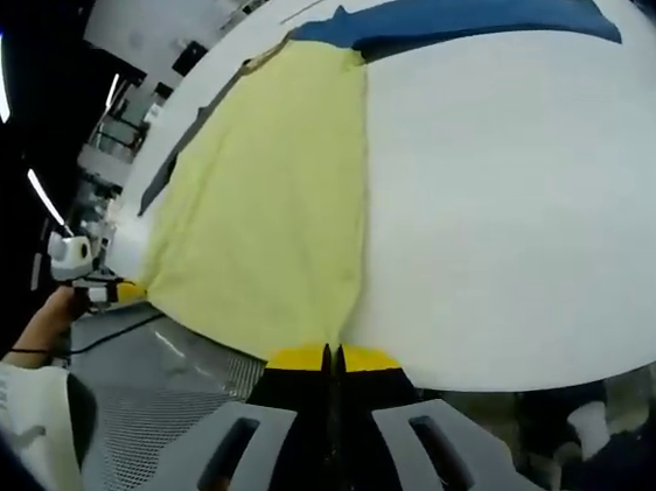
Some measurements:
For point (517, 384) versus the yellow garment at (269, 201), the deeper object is the yellow garment at (269, 201).
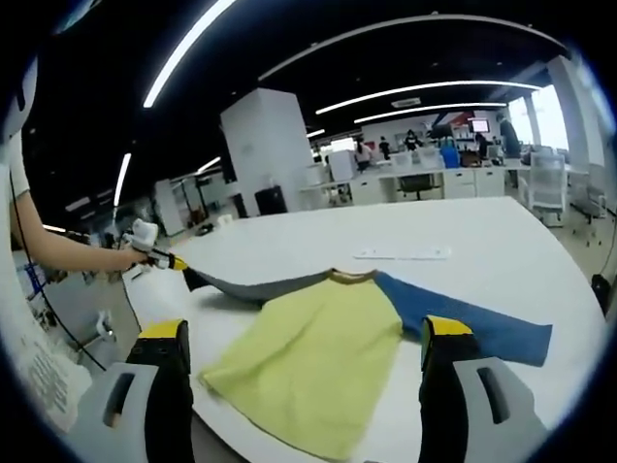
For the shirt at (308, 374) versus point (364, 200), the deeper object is point (364, 200).
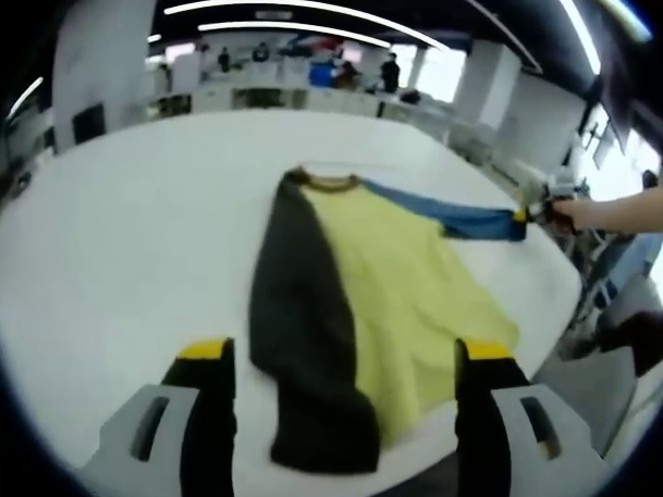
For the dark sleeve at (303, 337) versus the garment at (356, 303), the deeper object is the garment.
